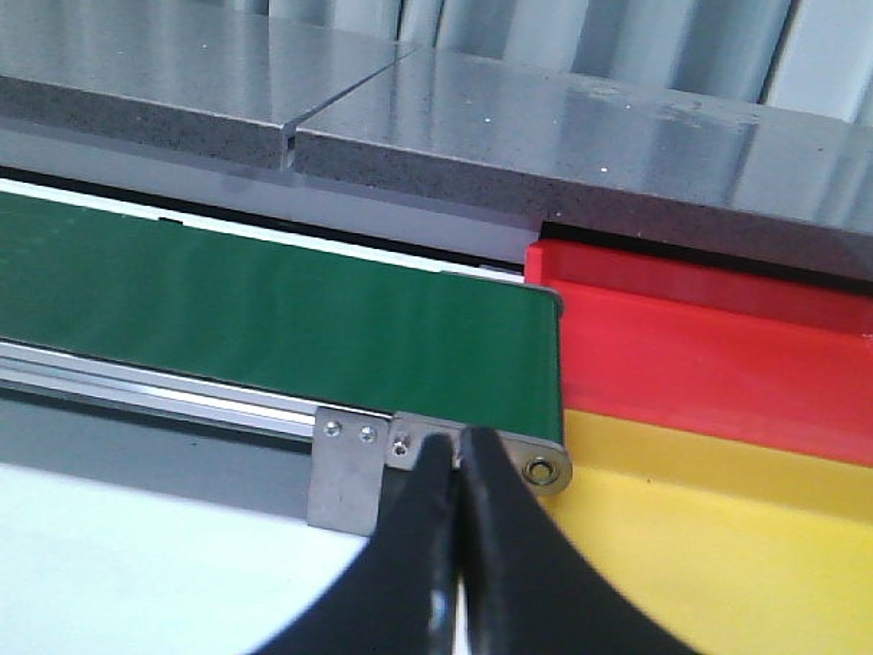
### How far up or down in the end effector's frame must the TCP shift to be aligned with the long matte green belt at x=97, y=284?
Down by 5.5 cm

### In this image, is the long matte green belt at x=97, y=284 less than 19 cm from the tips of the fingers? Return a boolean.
False

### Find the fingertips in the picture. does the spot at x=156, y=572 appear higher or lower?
Lower

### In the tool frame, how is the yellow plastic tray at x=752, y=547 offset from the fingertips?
Right by 14.7 cm; down by 17.8 cm; forward by 19.9 cm

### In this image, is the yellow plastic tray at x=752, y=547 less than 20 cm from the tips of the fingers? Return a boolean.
False

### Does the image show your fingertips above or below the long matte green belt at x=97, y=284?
Below

